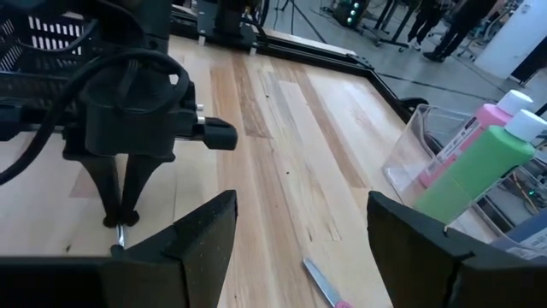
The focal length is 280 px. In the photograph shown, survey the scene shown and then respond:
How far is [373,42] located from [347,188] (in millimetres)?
4605

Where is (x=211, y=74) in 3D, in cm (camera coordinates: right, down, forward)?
(-10.7, -13.9, 48.0)

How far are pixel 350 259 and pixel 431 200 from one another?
0.472 feet

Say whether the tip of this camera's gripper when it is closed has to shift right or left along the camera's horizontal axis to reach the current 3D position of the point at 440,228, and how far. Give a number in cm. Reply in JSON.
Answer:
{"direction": "right", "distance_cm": 3.3}

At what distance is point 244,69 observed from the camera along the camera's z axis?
53.2 cm

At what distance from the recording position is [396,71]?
3.618 m

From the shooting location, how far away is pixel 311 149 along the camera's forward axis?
1.350 ft

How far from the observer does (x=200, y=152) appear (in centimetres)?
33.5

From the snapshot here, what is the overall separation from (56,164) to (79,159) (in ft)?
0.255

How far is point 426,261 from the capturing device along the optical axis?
68mm

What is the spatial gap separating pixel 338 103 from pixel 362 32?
15.229 feet

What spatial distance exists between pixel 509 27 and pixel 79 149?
6.252 metres

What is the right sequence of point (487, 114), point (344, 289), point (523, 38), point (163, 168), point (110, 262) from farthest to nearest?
point (523, 38)
point (487, 114)
point (163, 168)
point (344, 289)
point (110, 262)

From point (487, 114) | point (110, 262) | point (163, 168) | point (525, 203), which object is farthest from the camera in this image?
point (525, 203)

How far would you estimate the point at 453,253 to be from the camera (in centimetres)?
6.1

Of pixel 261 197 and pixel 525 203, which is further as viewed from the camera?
pixel 525 203

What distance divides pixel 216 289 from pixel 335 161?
34.4 cm

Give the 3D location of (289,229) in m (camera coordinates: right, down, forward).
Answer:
(0.017, 0.078, 0.293)

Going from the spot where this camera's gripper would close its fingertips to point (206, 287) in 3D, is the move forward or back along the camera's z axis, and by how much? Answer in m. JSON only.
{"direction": "back", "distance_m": 0.036}

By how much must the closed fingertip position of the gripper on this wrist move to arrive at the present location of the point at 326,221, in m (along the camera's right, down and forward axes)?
(0.050, 0.056, 0.208)

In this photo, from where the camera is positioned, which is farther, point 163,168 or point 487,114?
point 487,114

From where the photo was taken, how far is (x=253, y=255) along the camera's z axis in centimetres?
25.9

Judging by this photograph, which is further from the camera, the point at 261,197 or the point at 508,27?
the point at 508,27

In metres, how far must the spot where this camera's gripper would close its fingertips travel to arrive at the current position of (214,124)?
0.174

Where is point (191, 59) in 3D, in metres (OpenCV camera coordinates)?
(-0.147, -0.173, 0.499)

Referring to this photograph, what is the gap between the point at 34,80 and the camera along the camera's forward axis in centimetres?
27.0

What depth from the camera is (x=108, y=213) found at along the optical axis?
0.233 metres
